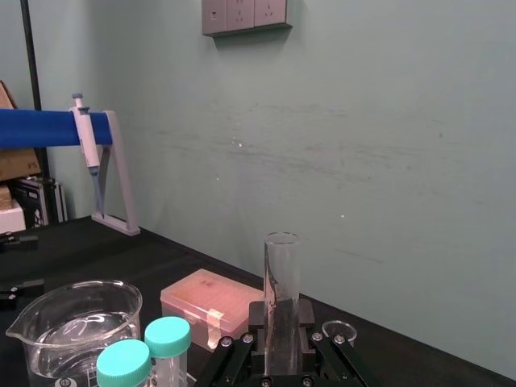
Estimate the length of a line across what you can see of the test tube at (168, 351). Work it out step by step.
Real span ≈ 2.7 cm
Edge pixels: (150, 351), (186, 351)
Apparent span = 186 − 150 = 36 px
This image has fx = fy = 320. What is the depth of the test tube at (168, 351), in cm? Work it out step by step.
Distance = focal length × real span / apparent span = 320 × 2.7 / 36 = 24.0 cm
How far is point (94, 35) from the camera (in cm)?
121.1
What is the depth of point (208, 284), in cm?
44.2
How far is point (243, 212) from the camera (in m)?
0.954
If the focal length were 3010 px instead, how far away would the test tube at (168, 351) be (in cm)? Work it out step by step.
Distance = focal length × real span / apparent span = 3010 × 2.7 / 36 = 225.8 cm
